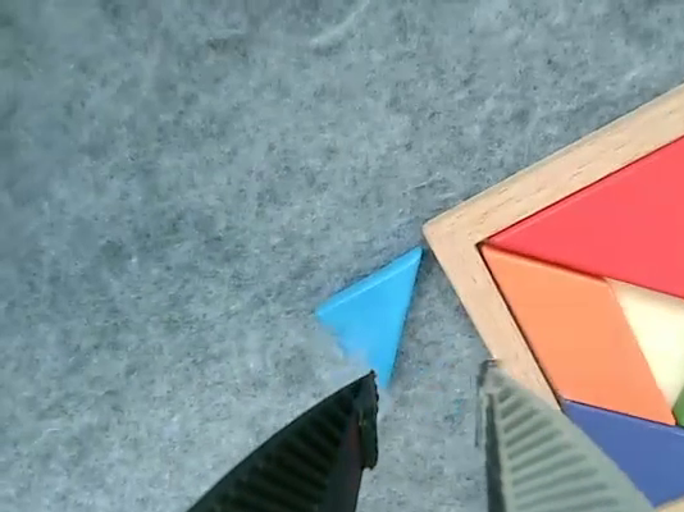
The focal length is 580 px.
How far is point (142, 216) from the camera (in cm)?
15.9
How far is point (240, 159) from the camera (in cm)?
15.3
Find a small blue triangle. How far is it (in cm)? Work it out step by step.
Location: (374, 314)
Endpoints: (330, 298), (405, 318)
Size in the image = sqrt((405 - 330)^2 + (318 - 298)^2) = 78 px
Real size ≈ 2.2 cm
Distance = focal length * real size / size in the image = 580 * 2.2 / 78 = 16.4 cm
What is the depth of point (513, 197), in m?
0.145
